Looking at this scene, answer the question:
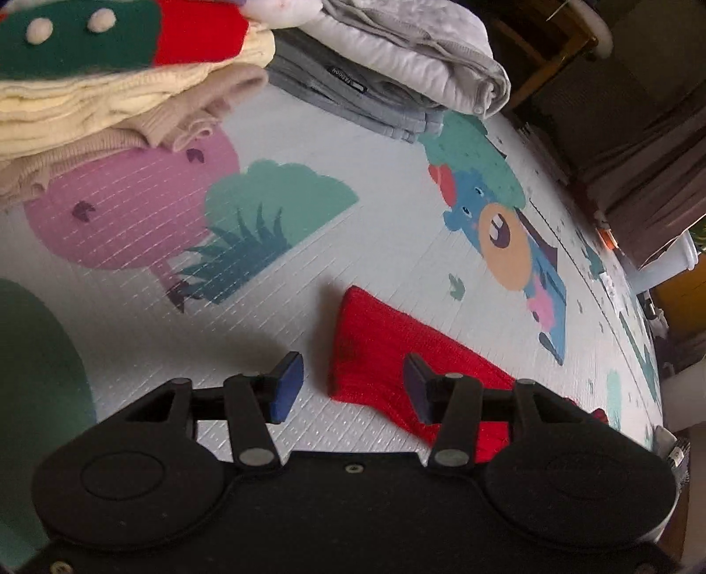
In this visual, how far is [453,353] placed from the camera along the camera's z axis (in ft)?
0.71

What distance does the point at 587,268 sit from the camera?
23.15 inches

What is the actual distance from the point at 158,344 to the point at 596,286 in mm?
766

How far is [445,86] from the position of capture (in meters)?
0.23

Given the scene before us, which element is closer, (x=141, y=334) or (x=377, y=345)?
(x=141, y=334)

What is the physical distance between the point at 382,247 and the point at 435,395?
0.16 meters

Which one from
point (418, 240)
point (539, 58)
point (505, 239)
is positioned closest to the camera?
point (418, 240)

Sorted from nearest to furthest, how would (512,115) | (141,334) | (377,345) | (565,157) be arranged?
(141,334), (377,345), (512,115), (565,157)

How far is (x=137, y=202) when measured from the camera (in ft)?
0.50

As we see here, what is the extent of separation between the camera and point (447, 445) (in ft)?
0.21

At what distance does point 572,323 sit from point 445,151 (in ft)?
0.99

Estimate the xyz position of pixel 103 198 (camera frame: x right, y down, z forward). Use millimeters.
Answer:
(-142, -50, 140)

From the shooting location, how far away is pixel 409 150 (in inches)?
13.43

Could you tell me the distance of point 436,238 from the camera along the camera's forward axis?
289 millimetres

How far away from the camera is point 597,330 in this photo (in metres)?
0.47

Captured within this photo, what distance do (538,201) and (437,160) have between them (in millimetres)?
319

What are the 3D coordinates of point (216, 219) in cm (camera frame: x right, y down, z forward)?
(-8.2, -3.9, 17.7)

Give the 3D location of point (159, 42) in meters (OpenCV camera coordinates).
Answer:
(-0.099, -0.122, 0.108)

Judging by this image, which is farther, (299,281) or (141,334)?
(299,281)

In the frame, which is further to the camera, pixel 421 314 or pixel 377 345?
pixel 421 314

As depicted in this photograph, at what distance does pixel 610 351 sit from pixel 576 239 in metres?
0.28

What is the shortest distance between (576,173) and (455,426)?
1145 mm

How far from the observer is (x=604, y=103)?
0.87m
